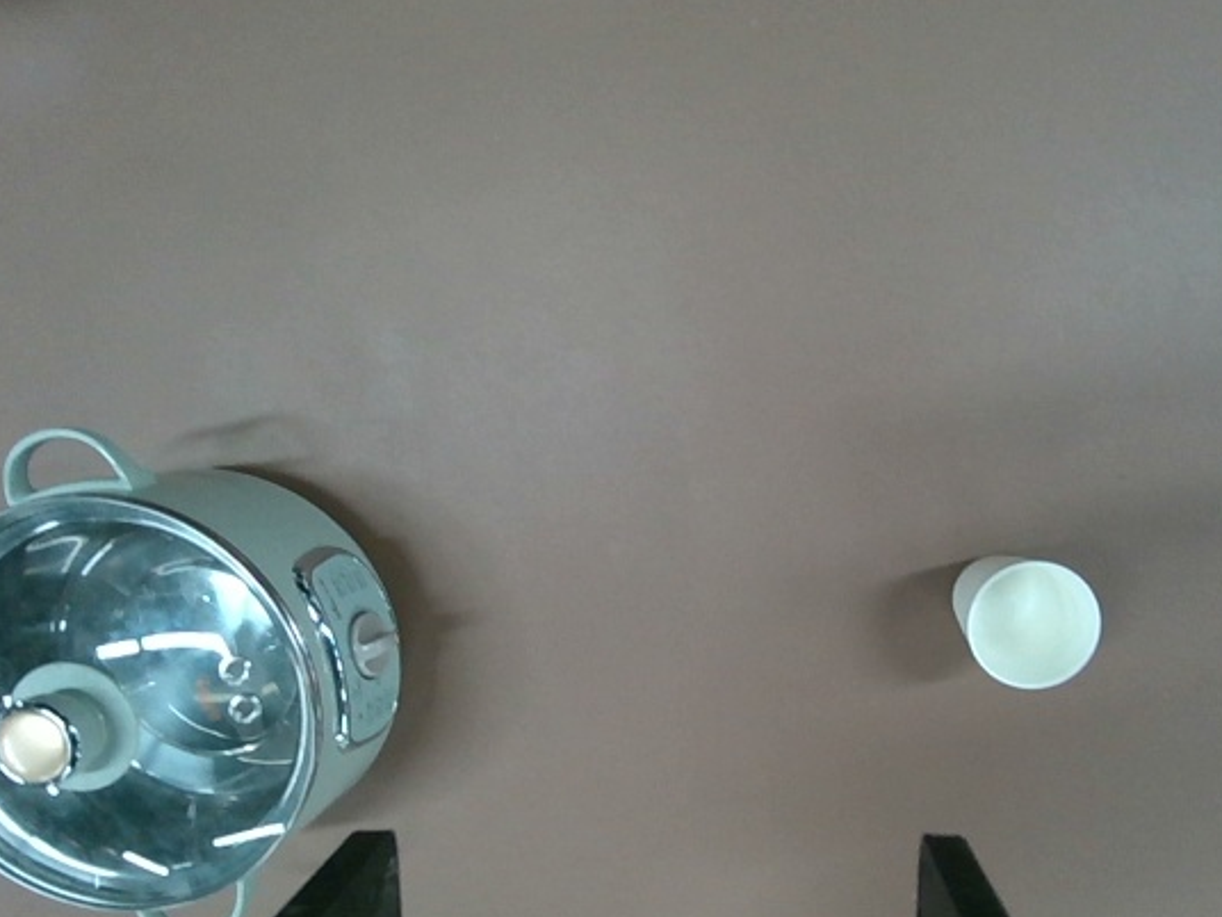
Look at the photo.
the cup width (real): 3.2in
